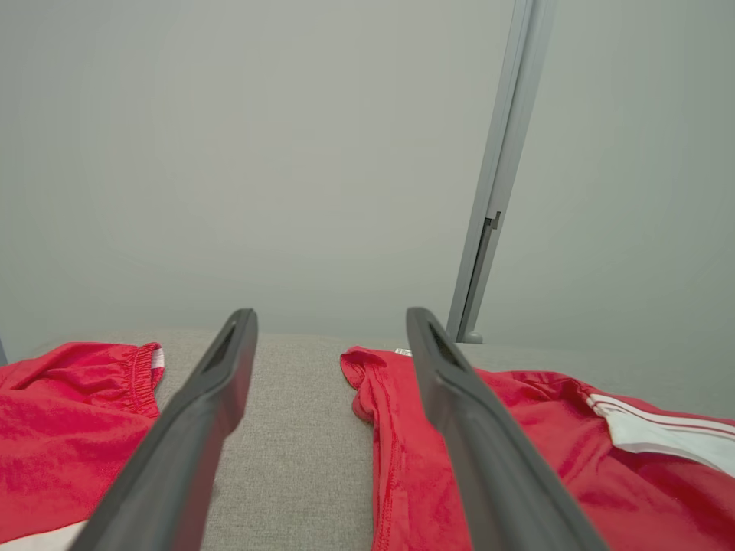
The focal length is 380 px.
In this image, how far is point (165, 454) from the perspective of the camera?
0.197 ft

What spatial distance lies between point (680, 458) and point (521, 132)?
0.563 metres

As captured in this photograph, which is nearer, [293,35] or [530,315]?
[293,35]

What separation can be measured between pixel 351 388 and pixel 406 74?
20.26 inches

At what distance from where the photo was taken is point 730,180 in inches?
29.41

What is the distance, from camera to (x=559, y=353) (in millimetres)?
517

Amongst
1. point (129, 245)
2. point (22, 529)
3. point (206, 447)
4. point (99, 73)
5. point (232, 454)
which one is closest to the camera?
point (206, 447)

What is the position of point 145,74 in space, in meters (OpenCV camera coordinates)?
(-0.353, -0.321, 0.575)

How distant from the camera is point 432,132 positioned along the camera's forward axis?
2.174 feet

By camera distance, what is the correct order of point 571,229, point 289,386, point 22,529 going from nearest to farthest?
point 22,529 → point 289,386 → point 571,229

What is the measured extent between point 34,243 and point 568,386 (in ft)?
2.849

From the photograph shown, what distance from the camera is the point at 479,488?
0.207 ft

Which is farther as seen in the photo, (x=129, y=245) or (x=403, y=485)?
(x=129, y=245)

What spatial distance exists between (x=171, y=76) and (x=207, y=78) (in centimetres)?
5.7

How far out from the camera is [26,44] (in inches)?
21.11

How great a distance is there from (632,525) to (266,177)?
636mm

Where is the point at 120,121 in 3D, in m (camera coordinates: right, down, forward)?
(-0.407, -0.256, 0.593)

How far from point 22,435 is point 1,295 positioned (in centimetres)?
63.2

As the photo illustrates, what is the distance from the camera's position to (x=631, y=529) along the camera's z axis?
243mm

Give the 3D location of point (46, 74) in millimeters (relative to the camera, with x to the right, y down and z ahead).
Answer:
(-511, -323, 555)

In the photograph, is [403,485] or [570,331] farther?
[570,331]

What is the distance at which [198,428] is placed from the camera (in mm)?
67

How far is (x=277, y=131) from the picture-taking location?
630 mm
